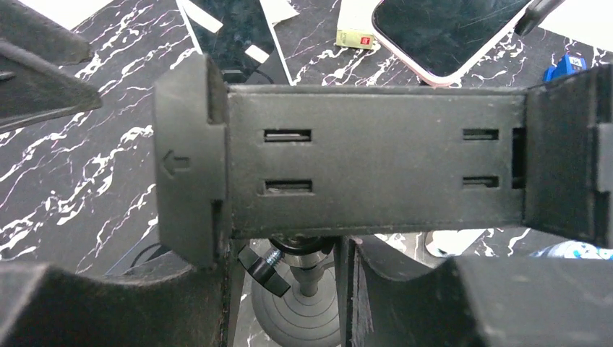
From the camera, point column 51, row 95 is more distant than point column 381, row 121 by 82 millimetres.
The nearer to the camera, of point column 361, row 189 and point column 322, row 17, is point column 361, row 189.
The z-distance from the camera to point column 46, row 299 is 38 millimetres.
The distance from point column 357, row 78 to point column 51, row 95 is 368 millimetres.
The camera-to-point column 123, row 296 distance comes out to 47 millimetres.
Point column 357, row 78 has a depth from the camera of 446 millimetres.
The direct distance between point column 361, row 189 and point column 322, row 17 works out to 507 millimetres.
